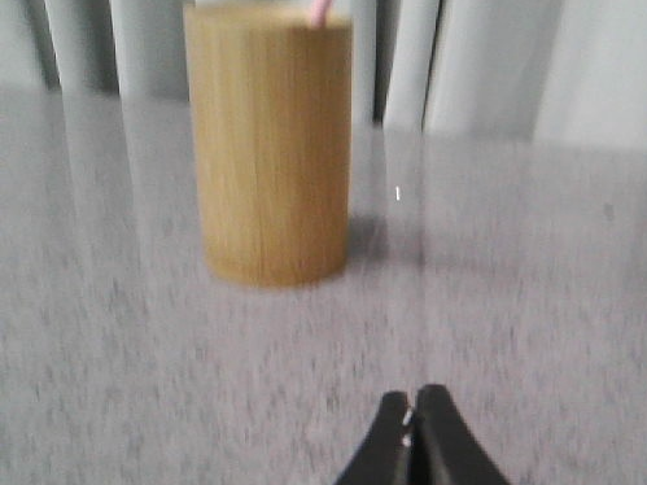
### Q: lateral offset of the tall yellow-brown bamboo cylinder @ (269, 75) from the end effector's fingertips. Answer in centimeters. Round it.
7cm left

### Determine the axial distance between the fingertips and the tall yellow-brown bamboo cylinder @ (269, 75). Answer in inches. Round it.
8in

